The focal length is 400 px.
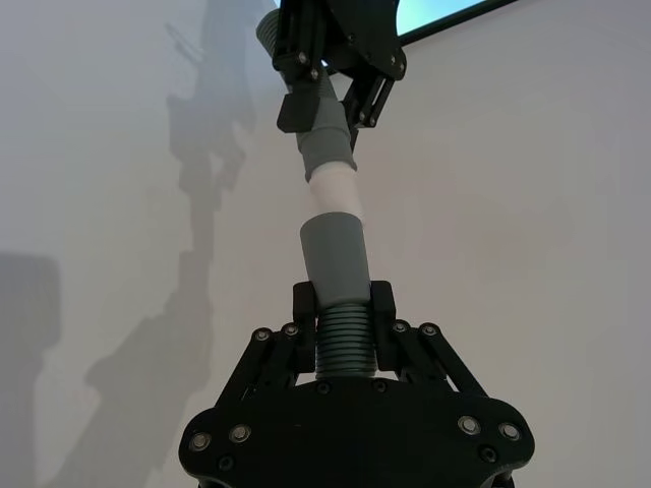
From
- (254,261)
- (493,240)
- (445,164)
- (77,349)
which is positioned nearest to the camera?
(77,349)

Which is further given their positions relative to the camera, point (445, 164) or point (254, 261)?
point (445, 164)

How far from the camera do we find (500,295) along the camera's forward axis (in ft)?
1.368

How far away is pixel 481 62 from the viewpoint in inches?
25.35

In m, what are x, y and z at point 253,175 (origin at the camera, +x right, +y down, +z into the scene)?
(-0.069, -0.064, 0.374)

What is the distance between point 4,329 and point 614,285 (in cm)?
50.2

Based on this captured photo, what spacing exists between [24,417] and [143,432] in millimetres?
61

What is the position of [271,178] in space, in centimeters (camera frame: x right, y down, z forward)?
(-5.6, -6.5, 39.8)

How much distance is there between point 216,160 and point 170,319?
14.4cm

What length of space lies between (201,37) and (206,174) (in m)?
0.142

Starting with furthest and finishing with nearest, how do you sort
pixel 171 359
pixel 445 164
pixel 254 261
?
pixel 445 164
pixel 254 261
pixel 171 359

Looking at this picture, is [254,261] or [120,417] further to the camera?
[254,261]

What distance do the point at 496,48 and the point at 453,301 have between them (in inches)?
18.00

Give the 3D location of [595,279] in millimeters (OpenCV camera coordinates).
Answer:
(283, 37, 419)

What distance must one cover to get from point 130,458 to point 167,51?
0.291 metres

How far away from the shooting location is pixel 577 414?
334mm

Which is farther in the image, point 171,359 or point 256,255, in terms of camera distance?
point 256,255

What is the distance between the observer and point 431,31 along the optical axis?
740mm

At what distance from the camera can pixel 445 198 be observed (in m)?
0.524

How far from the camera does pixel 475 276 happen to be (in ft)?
1.454

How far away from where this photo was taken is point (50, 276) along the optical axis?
0.196m

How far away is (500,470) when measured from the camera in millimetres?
97

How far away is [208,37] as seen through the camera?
371 mm
